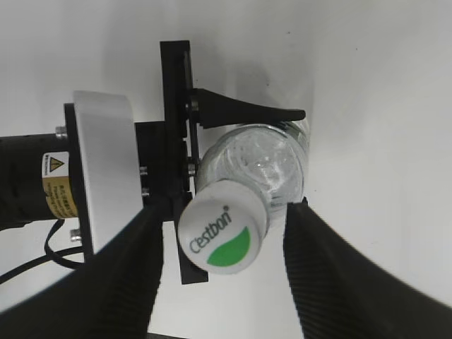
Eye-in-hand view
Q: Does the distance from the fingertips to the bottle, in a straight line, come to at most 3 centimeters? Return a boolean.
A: False
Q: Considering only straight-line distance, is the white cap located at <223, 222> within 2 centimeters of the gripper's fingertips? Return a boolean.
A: True
